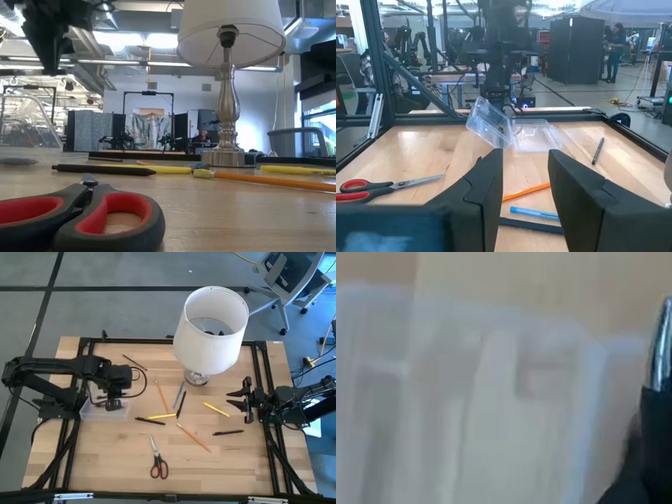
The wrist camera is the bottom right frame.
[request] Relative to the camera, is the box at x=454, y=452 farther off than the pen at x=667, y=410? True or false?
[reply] true
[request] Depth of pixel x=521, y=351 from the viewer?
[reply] approximately 0.260 meters
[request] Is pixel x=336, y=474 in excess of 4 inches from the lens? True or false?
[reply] true
